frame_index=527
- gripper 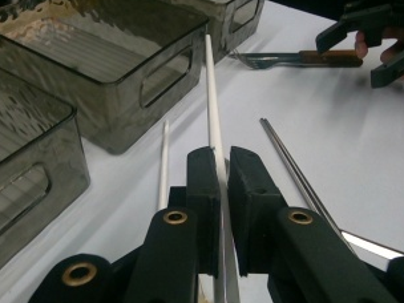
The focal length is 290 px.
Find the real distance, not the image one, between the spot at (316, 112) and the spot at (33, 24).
The distance from the spot at (316, 112) to the spot at (33, 24) is 0.389 m.

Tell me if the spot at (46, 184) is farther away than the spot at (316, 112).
No

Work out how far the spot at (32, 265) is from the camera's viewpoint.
From where the picture was taken, the spot at (32, 265) is about 0.187 m away.

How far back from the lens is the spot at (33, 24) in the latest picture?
Relative to the camera, the spot at (33, 24) in the latest picture sits at a depth of 0.386 m.

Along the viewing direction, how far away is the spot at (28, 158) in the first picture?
The range from the camera to the spot at (28, 158) in the first picture is 0.159 m.

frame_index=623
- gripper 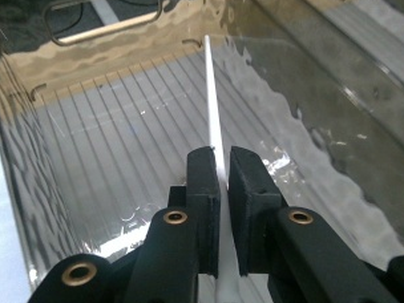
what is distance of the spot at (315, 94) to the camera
Relative to the camera, the spot at (315, 94) sits at a depth of 0.163 m.

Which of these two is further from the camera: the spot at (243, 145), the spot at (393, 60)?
Of the spot at (243, 145) and the spot at (393, 60), the one with the larger depth is the spot at (393, 60).

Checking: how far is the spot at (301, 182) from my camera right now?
The distance between the lens and the spot at (301, 182) is 0.197 m.

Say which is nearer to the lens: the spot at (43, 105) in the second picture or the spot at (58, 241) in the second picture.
Measured from the camera, the closer of the spot at (43, 105) in the second picture and the spot at (58, 241) in the second picture is the spot at (58, 241) in the second picture.

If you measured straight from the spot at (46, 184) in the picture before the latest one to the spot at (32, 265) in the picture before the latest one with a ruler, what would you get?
The estimated distance from the spot at (32, 265) in the picture before the latest one to the spot at (46, 184) in the picture before the latest one is 0.055 m.

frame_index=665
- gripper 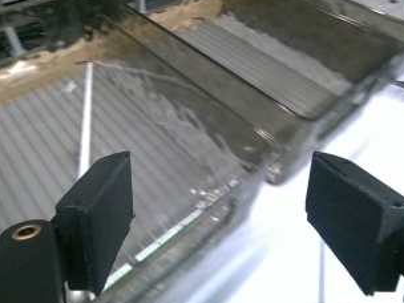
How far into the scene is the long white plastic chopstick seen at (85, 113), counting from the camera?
The range from the camera to the long white plastic chopstick seen at (85, 113) is 0.273 m.

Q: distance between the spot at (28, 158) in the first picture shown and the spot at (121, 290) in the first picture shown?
A straight line from the spot at (28, 158) in the first picture shown to the spot at (121, 290) in the first picture shown would be 0.131 m long.

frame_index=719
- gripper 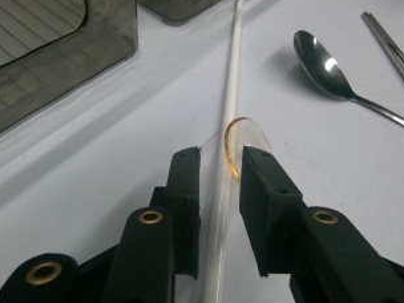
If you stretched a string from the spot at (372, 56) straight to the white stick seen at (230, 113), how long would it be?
A straight line from the spot at (372, 56) to the white stick seen at (230, 113) would be 0.125 m long.

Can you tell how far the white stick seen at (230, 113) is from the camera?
The distance between the lens and the white stick seen at (230, 113) is 0.159 m.

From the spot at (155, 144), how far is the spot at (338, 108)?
The spot at (155, 144) and the spot at (338, 108) are 0.111 m apart.

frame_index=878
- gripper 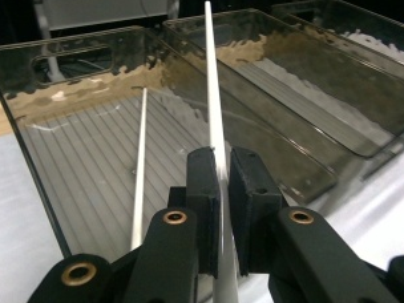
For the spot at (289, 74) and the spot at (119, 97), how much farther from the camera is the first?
From the camera, the spot at (289, 74) is more distant than the spot at (119, 97) by 0.068 m.

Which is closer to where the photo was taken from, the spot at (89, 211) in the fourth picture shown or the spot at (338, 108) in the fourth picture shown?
Of the spot at (89, 211) in the fourth picture shown and the spot at (338, 108) in the fourth picture shown, the shallower in depth is the spot at (89, 211) in the fourth picture shown.

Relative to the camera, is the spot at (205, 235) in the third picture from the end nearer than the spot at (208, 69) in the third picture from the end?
Yes

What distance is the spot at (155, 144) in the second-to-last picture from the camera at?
From where the picture was taken, the spot at (155, 144) in the second-to-last picture is about 0.142 m away.

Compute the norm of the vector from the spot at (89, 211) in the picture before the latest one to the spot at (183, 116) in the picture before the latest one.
The vector from the spot at (89, 211) in the picture before the latest one to the spot at (183, 116) in the picture before the latest one has a length of 0.068 m.

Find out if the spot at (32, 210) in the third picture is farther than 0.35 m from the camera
No

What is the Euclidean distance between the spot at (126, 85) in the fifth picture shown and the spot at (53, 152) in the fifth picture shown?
Measured point to point, the spot at (126, 85) in the fifth picture shown and the spot at (53, 152) in the fifth picture shown are 0.119 m apart.

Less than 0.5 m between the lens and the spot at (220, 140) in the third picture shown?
Yes

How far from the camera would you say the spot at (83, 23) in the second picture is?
The range from the camera to the spot at (83, 23) in the second picture is 0.204 m.

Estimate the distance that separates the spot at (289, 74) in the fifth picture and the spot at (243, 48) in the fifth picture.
The straight-line distance between the spot at (289, 74) in the fifth picture and the spot at (243, 48) in the fifth picture is 0.079 m.

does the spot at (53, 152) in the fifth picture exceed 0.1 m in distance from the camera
Yes

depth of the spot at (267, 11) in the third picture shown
The camera is separated from the spot at (267, 11) in the third picture shown by 0.337 m.

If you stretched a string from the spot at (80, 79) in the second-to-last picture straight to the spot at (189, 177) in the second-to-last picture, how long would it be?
Measured in 3D, the distance from the spot at (80, 79) in the second-to-last picture to the spot at (189, 177) in the second-to-last picture is 0.103 m.

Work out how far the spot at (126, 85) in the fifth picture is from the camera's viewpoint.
Relative to the camera, the spot at (126, 85) in the fifth picture sits at a depth of 0.339 m.

